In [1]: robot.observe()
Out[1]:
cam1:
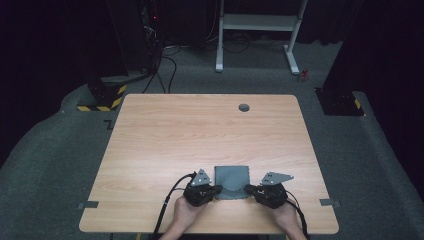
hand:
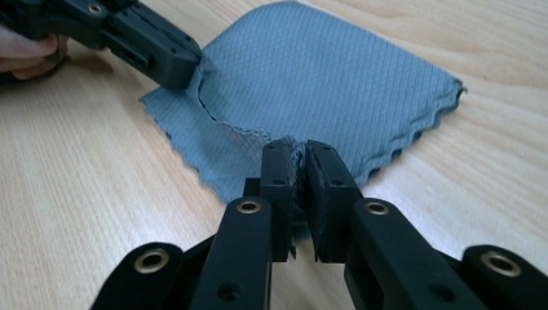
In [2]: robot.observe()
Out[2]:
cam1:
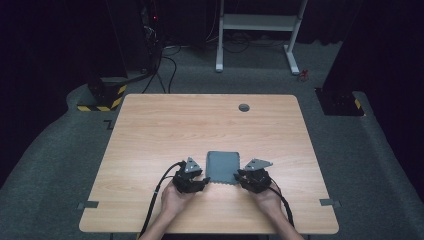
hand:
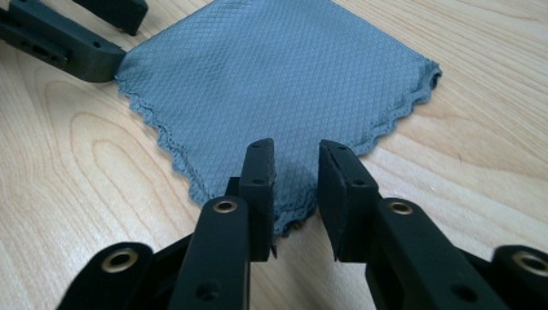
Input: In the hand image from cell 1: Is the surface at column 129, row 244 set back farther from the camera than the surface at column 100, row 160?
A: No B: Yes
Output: A: No
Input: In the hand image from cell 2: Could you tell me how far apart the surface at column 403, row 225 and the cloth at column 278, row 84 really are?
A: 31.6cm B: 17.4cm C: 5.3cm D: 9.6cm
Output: D: 9.6cm
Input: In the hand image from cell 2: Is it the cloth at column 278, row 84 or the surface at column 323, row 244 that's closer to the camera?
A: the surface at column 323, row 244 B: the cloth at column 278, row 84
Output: A: the surface at column 323, row 244
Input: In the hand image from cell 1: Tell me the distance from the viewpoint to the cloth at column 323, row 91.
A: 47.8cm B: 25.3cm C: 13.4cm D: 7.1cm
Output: C: 13.4cm
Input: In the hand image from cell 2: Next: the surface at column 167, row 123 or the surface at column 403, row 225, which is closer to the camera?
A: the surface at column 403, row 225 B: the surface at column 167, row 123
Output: A: the surface at column 403, row 225
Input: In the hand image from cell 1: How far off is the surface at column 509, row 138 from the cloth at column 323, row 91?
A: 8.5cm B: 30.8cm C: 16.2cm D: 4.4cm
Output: A: 8.5cm
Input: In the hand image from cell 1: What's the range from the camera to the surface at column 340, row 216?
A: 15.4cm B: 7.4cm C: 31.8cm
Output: B: 7.4cm
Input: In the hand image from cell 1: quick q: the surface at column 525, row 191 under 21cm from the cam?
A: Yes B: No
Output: A: Yes
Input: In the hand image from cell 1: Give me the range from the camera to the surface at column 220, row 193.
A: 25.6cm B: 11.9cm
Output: B: 11.9cm
